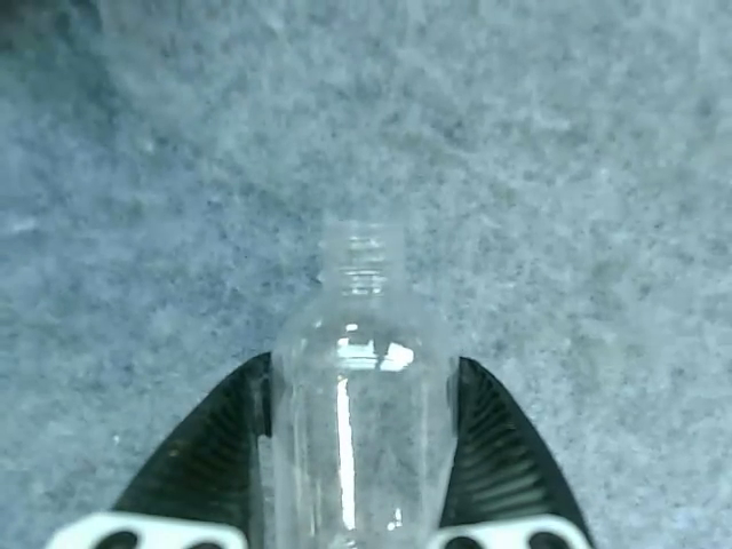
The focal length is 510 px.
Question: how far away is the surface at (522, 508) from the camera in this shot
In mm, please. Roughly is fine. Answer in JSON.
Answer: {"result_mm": 83}

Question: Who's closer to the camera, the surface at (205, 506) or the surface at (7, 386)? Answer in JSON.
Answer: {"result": "surface at (205, 506)"}

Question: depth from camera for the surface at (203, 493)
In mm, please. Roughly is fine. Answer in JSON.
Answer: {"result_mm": 85}

